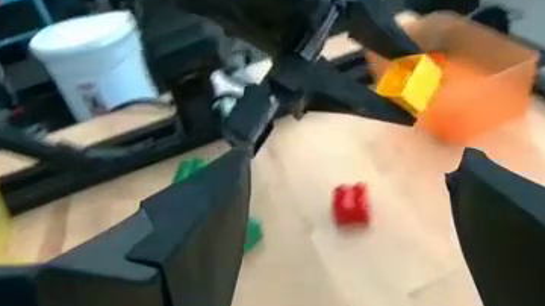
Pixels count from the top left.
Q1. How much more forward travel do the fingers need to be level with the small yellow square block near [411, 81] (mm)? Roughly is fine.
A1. To be level with the small yellow square block near [411, 81], the gripper must still advance 184 millimetres.

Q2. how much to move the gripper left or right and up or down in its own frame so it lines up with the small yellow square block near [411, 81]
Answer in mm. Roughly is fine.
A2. The sideways and vertical offset from the gripper's axis to the small yellow square block near [411, 81] is 53 millimetres right and 48 millimetres down.

